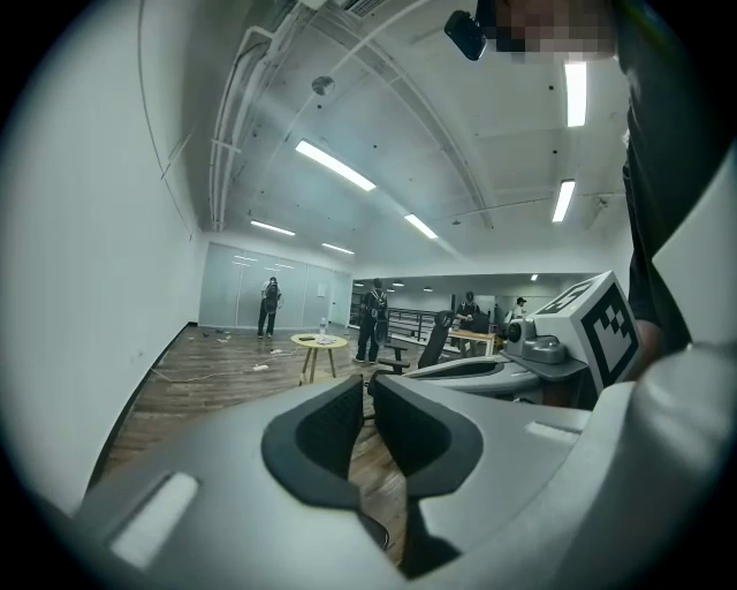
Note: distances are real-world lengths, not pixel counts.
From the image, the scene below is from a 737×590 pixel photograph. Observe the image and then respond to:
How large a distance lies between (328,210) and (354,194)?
1108 millimetres

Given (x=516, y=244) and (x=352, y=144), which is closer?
(x=352, y=144)

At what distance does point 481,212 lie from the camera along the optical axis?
3.23 metres

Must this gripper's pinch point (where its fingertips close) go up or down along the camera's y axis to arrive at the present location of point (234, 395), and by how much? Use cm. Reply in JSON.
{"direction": "down", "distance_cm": 103.9}

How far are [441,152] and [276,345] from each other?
15.191 feet

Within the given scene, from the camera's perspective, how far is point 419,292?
5.54 m

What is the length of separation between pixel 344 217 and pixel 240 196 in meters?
2.90

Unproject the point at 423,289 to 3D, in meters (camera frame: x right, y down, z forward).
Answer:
(1.838, -0.043, 5.479)

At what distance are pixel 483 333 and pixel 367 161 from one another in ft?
12.17

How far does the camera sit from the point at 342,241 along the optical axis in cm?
618.3

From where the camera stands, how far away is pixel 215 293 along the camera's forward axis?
12.429 feet

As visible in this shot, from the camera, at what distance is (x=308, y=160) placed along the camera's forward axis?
8.633ft

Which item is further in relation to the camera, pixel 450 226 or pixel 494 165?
pixel 450 226

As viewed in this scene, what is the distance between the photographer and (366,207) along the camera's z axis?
163.01 inches

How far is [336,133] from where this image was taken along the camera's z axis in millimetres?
2037

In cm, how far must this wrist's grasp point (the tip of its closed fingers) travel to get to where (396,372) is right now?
124.9

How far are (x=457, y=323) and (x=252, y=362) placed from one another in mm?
3954

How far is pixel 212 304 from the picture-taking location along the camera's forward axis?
3.72 metres

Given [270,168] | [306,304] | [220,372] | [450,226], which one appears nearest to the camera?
[220,372]

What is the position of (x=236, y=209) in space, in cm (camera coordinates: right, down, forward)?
(-357.5, -226.4, 388.9)

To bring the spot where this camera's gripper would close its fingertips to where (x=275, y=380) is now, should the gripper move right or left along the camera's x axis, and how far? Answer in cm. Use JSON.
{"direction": "left", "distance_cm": 117.1}

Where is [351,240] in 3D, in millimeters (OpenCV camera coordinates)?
(-551, -1924, 6408)

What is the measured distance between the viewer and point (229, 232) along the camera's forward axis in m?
3.94

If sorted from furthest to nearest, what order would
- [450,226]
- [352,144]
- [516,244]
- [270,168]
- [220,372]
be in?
[450,226], [516,244], [270,168], [352,144], [220,372]

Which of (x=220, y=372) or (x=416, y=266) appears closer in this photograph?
(x=220, y=372)

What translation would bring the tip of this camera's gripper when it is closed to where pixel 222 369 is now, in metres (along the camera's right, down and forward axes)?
(-1.956, 1.011, 1.742)

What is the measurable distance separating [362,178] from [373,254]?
4025 mm
